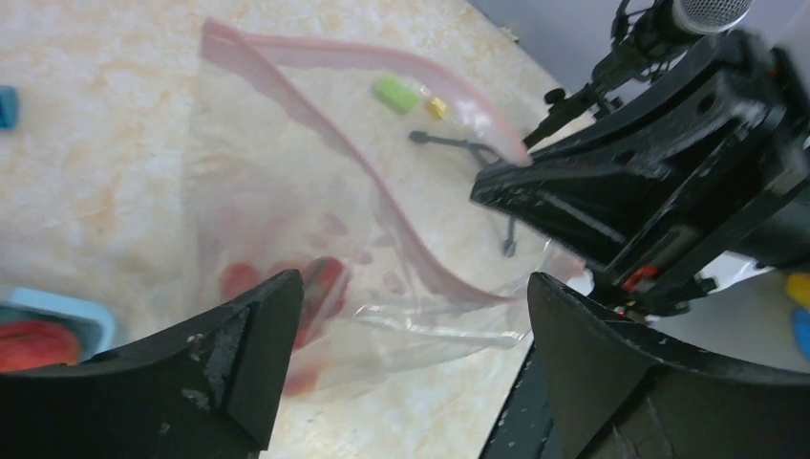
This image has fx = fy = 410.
### Forward distance along the tool axis, fingertips to the red fruit located at column 37, row 341? Tell me briefly.
5 centimeters in the pointing direction.

### Does reaching the red fruit located at column 37, row 341 mean moving the hand left or right? Tell me briefly.
The red fruit located at column 37, row 341? left.

